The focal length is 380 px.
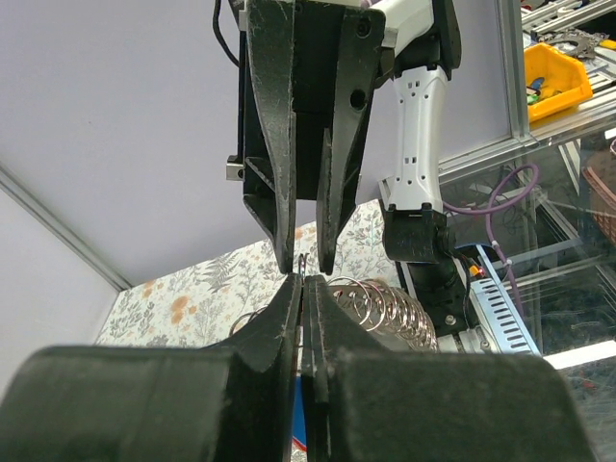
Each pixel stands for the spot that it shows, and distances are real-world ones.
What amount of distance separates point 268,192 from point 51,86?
720mm

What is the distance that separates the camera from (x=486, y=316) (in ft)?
1.665

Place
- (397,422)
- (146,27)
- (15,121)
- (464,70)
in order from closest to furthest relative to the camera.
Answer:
(397,422) < (146,27) < (464,70) < (15,121)

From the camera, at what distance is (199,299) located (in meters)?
0.807

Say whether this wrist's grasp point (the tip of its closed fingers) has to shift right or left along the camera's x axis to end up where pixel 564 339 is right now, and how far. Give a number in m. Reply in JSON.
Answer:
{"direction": "right", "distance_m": 0.308}

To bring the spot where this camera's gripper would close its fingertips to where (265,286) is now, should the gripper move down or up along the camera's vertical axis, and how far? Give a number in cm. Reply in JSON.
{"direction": "down", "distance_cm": 8.1}

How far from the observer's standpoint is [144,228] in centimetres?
90.7

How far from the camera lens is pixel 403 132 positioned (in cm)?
49.7

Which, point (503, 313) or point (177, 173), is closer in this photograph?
point (503, 313)

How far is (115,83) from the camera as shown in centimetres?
69.0

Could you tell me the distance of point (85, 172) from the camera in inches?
31.84

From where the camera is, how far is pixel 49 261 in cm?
84.7

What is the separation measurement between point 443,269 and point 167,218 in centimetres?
64.3

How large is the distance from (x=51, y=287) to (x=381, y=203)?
75.4 cm

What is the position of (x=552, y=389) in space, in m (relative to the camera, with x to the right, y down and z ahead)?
(0.021, 0.013, 0.032)

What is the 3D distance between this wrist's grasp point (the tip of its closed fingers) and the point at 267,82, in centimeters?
9.0

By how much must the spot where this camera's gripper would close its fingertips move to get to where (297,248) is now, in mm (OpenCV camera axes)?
(-22, 8, 642)

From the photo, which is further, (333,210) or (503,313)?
(503,313)

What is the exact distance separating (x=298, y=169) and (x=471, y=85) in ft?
2.078

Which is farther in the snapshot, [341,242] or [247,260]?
[247,260]

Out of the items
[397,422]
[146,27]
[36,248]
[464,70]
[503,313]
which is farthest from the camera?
[36,248]

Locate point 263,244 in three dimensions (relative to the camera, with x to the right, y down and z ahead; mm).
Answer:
(-107, 20, 854)

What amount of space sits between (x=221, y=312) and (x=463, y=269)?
45.8cm

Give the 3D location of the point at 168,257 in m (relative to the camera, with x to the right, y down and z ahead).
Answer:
(-0.366, 0.056, 0.968)

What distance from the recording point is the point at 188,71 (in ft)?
2.233

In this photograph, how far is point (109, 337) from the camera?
851 millimetres

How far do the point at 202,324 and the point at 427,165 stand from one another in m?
0.522
